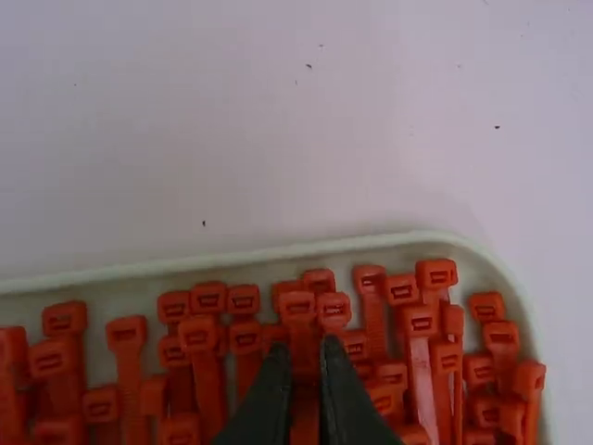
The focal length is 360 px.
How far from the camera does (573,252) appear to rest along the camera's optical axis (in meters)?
0.13

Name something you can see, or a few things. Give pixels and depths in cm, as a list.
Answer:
- tray (397, 247): 11.1 cm

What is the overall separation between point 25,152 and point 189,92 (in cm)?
5.1

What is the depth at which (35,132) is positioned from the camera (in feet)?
0.35

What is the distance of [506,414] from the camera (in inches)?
4.05

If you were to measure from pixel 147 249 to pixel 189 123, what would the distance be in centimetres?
4.1

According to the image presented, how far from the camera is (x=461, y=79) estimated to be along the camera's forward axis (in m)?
0.13

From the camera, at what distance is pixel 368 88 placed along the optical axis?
0.13 meters

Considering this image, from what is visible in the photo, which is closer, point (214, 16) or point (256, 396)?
point (256, 396)

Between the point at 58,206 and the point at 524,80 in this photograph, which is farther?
the point at 524,80

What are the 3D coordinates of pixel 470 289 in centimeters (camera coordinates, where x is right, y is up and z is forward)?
(5.3, -2.0, 11.6)

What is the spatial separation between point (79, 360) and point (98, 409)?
0.045 feet

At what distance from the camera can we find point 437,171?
4.95 inches

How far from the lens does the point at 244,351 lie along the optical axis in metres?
0.10

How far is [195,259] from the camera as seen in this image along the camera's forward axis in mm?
103

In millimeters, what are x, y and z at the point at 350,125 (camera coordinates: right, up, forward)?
(16, 34, 123)
